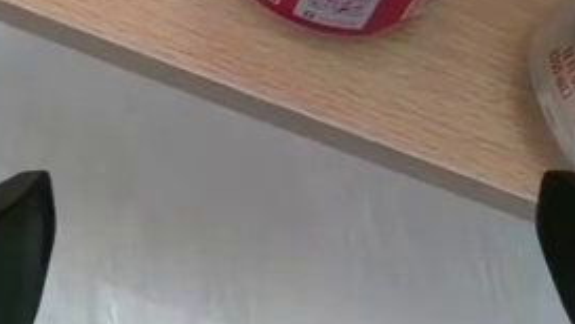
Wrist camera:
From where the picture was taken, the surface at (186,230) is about 30.1 centimeters away.
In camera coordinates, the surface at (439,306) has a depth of 31.8 centimeters.
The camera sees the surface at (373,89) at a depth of 17.4 centimeters.
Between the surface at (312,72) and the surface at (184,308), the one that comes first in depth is the surface at (312,72).
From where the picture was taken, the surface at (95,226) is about 29.1 centimeters away.
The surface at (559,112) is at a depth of 16.8 centimeters.
